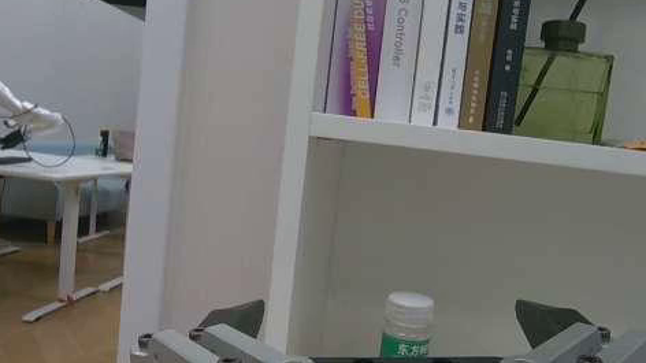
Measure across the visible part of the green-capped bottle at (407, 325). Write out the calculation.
Physical span ≈ 3.7 cm
Opposite edges: (385, 323), (429, 328)
Apparent span = √((429 − 385)² + (328 − 323)²) = 44 px
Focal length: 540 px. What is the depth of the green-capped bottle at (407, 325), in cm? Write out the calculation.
Distance = focal length × physical span ÷ apparent span = 540 × 3.7 ÷ 44 = 45.4 cm
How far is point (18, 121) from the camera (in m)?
2.474
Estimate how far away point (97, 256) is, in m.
3.819
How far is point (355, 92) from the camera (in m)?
0.464
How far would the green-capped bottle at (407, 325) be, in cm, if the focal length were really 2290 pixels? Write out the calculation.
Distance = focal length × physical span ÷ apparent span = 2290 × 3.7 ÷ 44 = 192.6 cm
